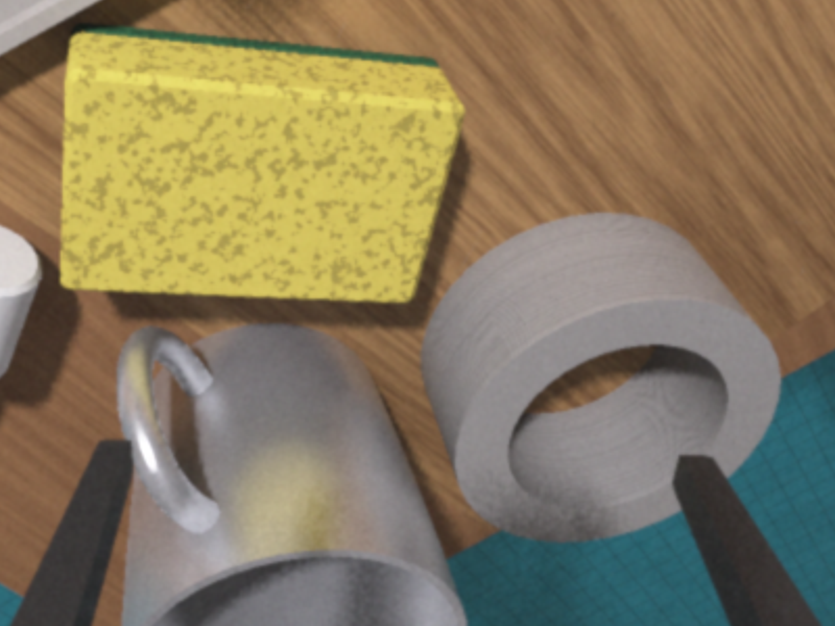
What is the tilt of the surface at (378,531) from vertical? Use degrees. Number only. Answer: 1
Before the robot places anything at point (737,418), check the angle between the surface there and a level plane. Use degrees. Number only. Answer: 1
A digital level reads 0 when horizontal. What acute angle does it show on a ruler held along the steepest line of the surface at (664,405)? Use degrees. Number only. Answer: 90
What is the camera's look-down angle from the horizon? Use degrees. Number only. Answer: 49
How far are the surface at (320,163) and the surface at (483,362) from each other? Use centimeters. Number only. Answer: 8.9
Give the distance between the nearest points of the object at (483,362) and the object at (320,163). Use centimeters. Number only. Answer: 3.0
